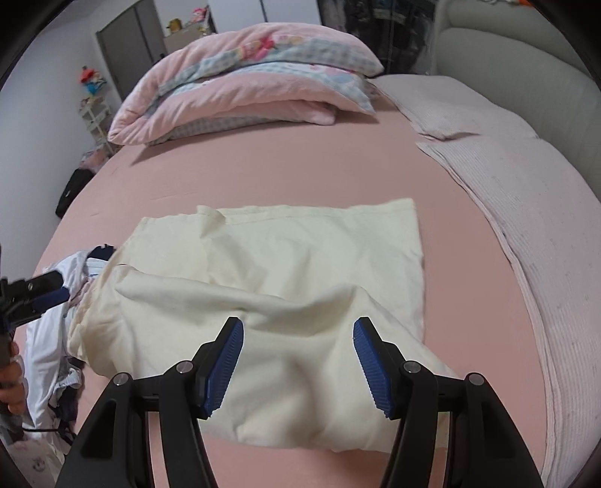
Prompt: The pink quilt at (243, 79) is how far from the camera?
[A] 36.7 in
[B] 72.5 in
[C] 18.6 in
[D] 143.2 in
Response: [C]

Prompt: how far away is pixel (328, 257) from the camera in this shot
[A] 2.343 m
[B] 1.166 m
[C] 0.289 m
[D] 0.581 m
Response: [C]

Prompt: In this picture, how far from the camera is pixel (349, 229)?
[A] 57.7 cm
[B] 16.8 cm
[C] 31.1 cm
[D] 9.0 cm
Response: [C]

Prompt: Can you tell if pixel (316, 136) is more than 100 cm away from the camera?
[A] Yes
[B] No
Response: [B]

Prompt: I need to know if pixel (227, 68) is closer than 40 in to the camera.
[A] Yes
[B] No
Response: [A]

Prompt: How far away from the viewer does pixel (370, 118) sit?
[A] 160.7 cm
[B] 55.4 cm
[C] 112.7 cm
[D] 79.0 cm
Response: [B]

